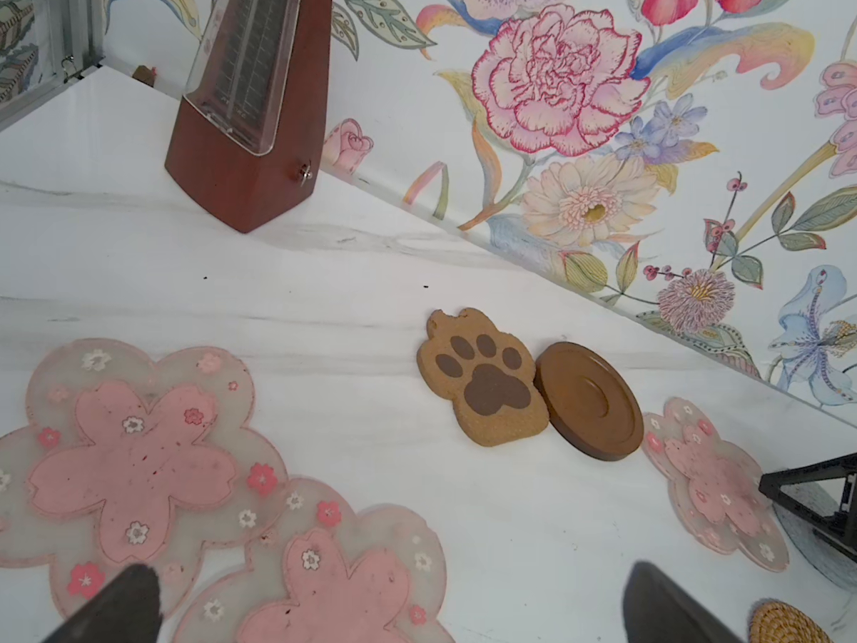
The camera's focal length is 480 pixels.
[request] Depth reading at the brown disc @ (596, 413), in centimetres?
[reply] About 42.5 cm.
[request] Relative to the gripper, where exactly is the metronome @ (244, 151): left/right, above/below, ahead/behind, in centimetres?
[reply] 10.6 cm left, 3.2 cm up and 31.6 cm forward.
[request] From the tips of the fingers, how far forward along the approach axis is the pink flower coaster @ (135, 472), in centimetres?
[reply] About 13.7 cm.
[request] Estimate the left/right move needed to align the gripper with the brown disc @ (596, 413). In centimetres, please.
[reply] 18.5 cm right.
[request] Question for the scene: gripper goes 40 cm ahead in its facing direction — is the brown paw coaster @ (477, 365) still beyond it?
[reply] No.
[request] Does the end effector need a leftward or rightward shift to align with the pink flower coaster @ (135, 472)?
[reply] Left.
